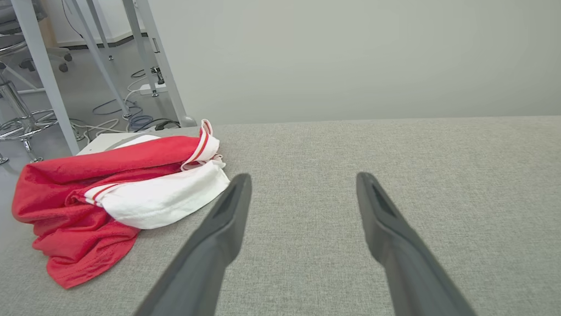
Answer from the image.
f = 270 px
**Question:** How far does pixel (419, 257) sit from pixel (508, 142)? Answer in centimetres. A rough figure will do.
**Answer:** 41 centimetres

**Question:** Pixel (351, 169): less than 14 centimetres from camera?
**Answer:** nope

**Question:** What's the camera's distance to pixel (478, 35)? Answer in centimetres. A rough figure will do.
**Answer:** 54 centimetres

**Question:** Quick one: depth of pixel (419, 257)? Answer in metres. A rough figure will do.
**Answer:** 0.07 metres

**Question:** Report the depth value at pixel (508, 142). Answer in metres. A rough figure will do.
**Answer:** 0.35 metres

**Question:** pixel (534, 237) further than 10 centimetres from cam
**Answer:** yep

